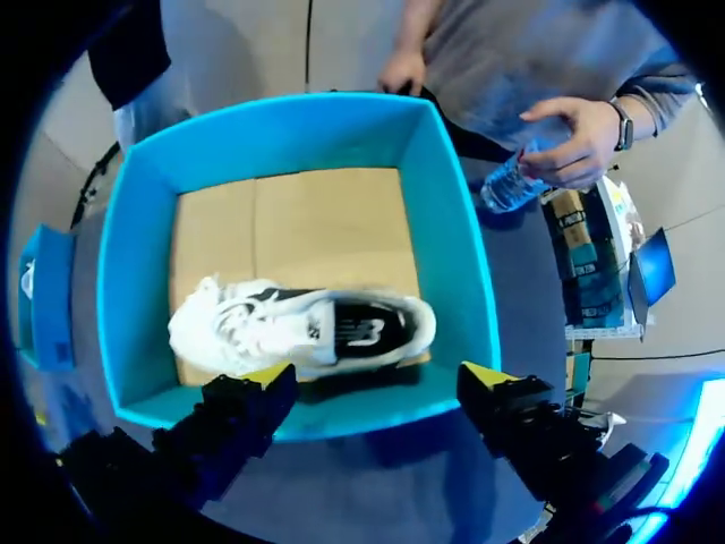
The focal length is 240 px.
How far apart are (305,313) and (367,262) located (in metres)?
0.134

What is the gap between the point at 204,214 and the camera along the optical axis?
26.5 cm

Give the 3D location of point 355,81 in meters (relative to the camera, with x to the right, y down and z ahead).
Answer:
(-0.147, -1.243, 1.116)

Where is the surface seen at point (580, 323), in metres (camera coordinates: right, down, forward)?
(1.057, 0.235, 0.898)

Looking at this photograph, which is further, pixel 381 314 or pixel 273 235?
pixel 273 235

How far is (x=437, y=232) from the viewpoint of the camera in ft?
0.813

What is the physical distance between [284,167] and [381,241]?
17.0 cm

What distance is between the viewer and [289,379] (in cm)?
9.5

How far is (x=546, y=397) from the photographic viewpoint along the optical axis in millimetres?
61

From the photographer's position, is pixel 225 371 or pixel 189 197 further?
pixel 189 197

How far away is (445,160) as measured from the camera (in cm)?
20.5

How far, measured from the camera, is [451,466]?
27.9 cm

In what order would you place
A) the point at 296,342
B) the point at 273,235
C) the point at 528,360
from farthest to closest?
the point at 528,360 → the point at 273,235 → the point at 296,342

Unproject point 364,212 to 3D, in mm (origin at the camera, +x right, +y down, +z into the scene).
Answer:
(-19, -89, 313)

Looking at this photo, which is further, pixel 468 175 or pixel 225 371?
pixel 468 175

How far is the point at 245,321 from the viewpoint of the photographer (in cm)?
17.9

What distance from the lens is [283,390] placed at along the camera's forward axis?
0.292 ft

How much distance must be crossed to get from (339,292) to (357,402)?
0.317 ft

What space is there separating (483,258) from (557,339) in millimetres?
345

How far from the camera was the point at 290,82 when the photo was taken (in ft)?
3.192

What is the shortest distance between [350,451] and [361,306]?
0.673 feet

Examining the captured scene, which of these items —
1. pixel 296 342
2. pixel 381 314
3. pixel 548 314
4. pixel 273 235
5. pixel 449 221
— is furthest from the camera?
pixel 548 314

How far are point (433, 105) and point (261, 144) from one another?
8.01 inches
